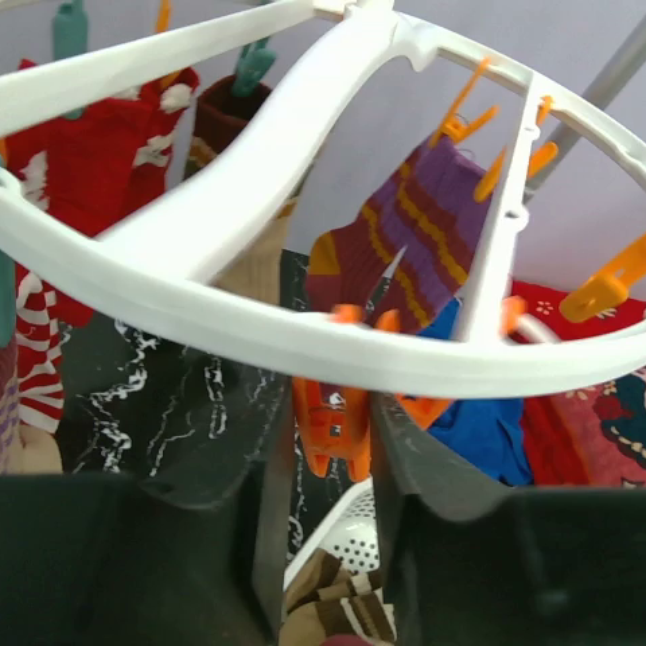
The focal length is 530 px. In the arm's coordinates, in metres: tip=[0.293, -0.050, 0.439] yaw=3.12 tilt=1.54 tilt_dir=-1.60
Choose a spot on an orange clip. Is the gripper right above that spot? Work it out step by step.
Orange clip: at (338, 424)
Where the gripper would land: (137, 625)
Gap right in the image: about 0.001 m
Gap up in the image: about -0.008 m (measured in the arm's xy plane; from this camera angle, the point appears above the landing spot)
Image right, in the arm's axes = (cos(yaw), sin(yaw)) = (cos(3.12), sin(3.12)) = (-1.000, 0.022)
Image up, in the arm's axes = (-sin(yaw), cos(yaw)) = (-0.022, -1.000)
Move = gap right * image right + gap up * image up = 0.001 * (-1.000, 0.022) + (-0.008) * (-0.022, -1.000) = (-0.001, 0.008) m
Target = tip + move = (0.293, -0.050) + (-0.001, 0.008) = (0.292, -0.042) m
Distance to move = sqrt((-0.001)^2 + 0.008^2) = 0.008 m
Lined up (within 0.02 m)? 0.008 < 0.02, so yes
